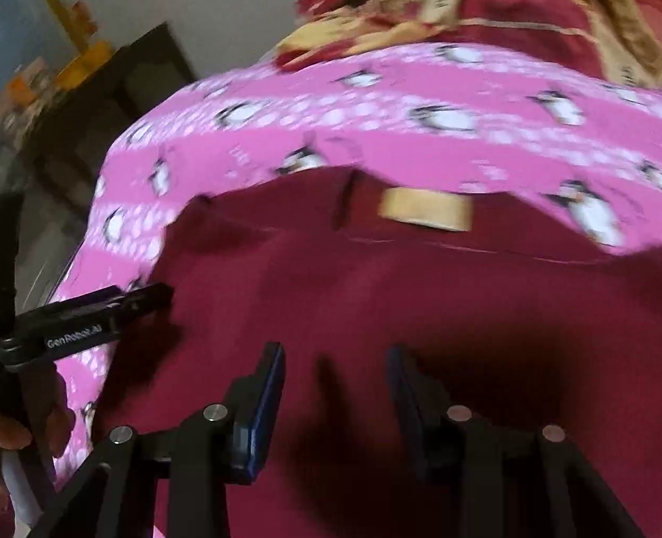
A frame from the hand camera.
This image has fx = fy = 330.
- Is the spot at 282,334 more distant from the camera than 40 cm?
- no
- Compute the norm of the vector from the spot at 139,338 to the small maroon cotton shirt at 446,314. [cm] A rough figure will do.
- Straight-line distance, the spot at 139,338 to the small maroon cotton shirt at 446,314: 21 cm.
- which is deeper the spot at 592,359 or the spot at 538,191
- Of the two, the spot at 592,359 and the spot at 538,191, the farther is the spot at 538,191.
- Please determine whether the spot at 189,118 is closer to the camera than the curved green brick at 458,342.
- I can't find the curved green brick in this picture.
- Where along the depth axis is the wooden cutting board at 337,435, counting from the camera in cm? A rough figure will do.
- I can't spot any wooden cutting board.
